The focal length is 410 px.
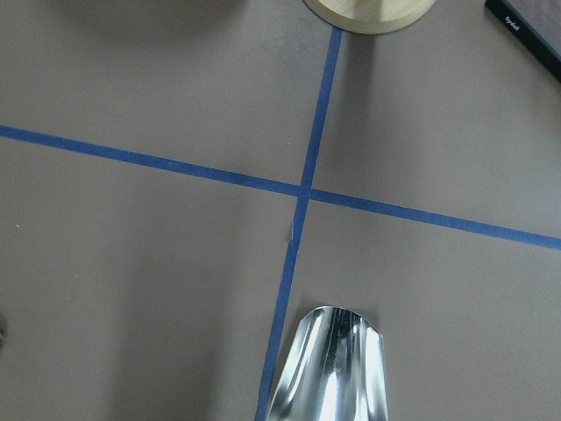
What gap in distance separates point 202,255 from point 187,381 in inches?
4.24

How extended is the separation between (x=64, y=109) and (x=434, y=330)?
15.11 inches

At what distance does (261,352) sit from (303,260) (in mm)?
87

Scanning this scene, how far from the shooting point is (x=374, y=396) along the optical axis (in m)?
0.33

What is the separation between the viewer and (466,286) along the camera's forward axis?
0.36m

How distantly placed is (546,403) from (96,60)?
0.51 meters

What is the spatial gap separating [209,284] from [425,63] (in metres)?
0.28

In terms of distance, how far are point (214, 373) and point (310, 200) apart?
6.76 inches

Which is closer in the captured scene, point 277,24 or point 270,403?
point 270,403

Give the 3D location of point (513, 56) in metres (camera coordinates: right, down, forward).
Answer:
(0.218, -0.143, 0.380)

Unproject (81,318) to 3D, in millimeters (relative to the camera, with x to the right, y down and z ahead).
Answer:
(-173, 95, 349)

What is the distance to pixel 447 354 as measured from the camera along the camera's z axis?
35.6 cm

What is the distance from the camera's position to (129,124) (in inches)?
14.33

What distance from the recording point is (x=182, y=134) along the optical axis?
1.196ft

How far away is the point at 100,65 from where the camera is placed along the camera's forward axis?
0.37m

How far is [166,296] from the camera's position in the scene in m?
0.35

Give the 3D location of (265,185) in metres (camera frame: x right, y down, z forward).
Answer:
(-0.015, -0.021, 0.363)

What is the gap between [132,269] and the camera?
0.35 m

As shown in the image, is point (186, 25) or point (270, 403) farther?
point (186, 25)

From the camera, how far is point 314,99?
0.37 metres
